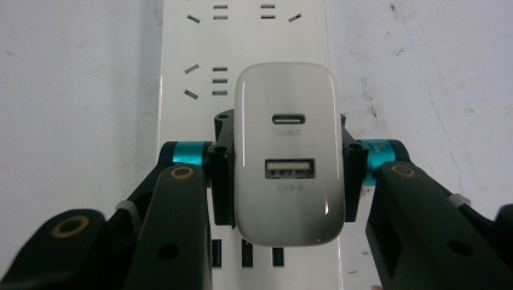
- What gripper opening do I need for the white charger? Give it in centimetres. Round it.
= 3
- how big is the white charger lengthwise
Give it in centimetres. Round it.
= 6
- Give me the range from the camera to the white charger. Give it in centimetres. Round it.
= 8
